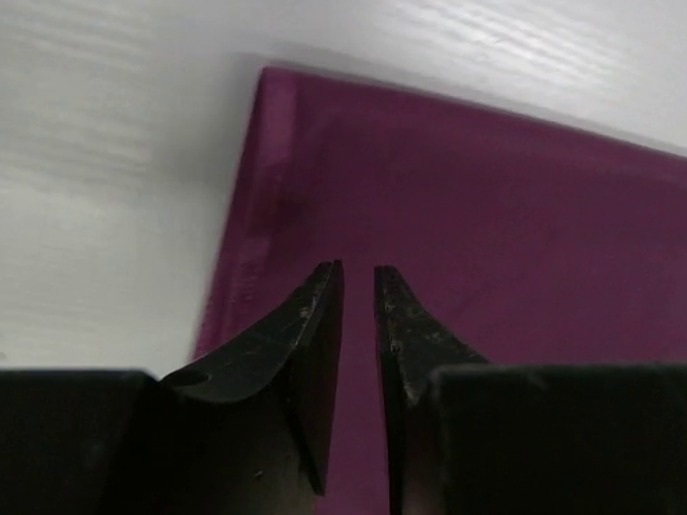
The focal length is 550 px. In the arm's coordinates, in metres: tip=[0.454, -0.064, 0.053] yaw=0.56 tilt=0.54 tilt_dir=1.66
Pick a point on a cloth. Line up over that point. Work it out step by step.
Cloth: at (555, 242)
Spot straight below the gripper: (331, 220)
Gap right in the image: about 0.087 m
Gap up in the image: about -0.020 m
Image right, in the arm's axes = (cos(yaw), sin(yaw)) = (cos(0.56), sin(0.56)) = (0.847, 0.531)
Image up, in the arm's axes = (-sin(yaw), cos(yaw)) = (-0.531, 0.847)
Move = gap right * image right + gap up * image up = 0.087 * (0.847, 0.531) + (-0.020) * (-0.531, 0.847) = (0.084, 0.029) m
Target = tip + move = (0.454, -0.064) + (0.084, 0.029) = (0.538, -0.035) m
Length of the move = sqrt(0.084^2 + 0.029^2) = 0.089 m
Lined up before the move (within 0.02 m)? 0.089 >= 0.02, so no
